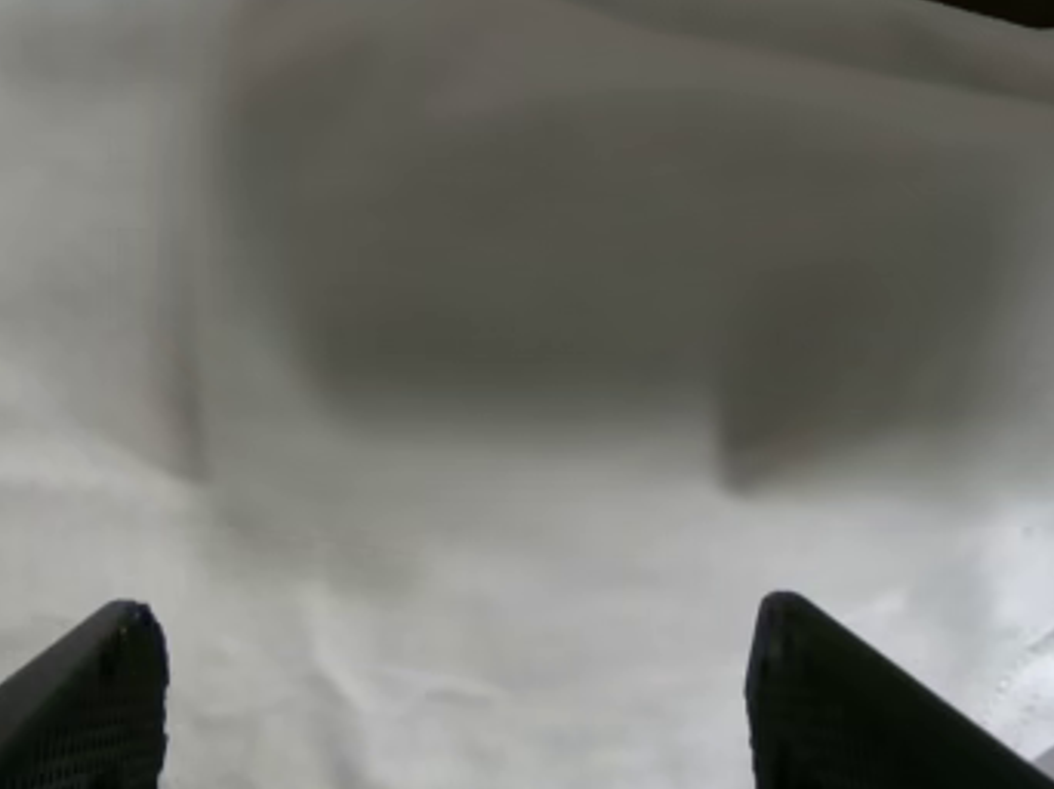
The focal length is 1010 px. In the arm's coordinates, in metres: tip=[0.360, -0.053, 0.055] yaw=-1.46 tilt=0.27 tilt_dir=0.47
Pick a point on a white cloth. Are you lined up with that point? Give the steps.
White cloth: pixel (503, 297)
Where the gripper would land: (460, 463)
Gap right in the image ≈ 0.006 m
Gap up in the image ≈ 0.025 m
Image right, in the arm's axes = (cos(yaw), sin(yaw)) = (cos(-1.46), sin(-1.46)) = (0.111, -0.994)
Image up, in the arm's axes = (-sin(yaw), cos(yaw)) = (0.994, 0.111)
Move = gap right * image right + gap up * image up = 0.006 * (0.111, -0.994) + 0.025 * (0.994, 0.111) = (0.026, -0.003) m
Target = tip + move = (0.360, -0.053) + (0.026, -0.003) = (0.386, -0.056) m
Distance to move = sqrt(0.026^2 + (-0.003)^2) = 0.026 m
Lined up (within 0.02 m)? 0.026 >= 0.02, so no
